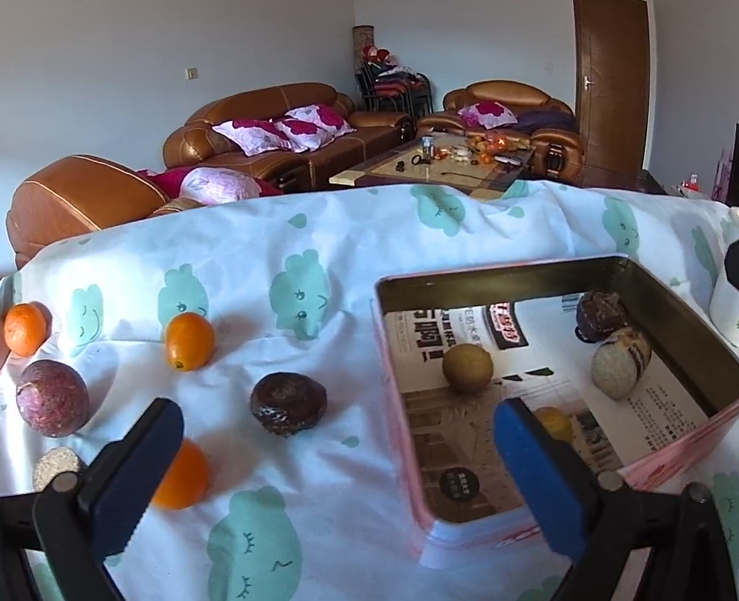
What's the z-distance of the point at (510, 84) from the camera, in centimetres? 323.3 cm.
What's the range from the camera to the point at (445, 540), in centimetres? 10.1 cm.
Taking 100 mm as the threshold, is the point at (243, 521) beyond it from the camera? Yes.
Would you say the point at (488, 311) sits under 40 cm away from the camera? Yes.
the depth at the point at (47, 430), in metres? 0.149 m.
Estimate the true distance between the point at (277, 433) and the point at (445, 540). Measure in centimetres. 10.4 cm.
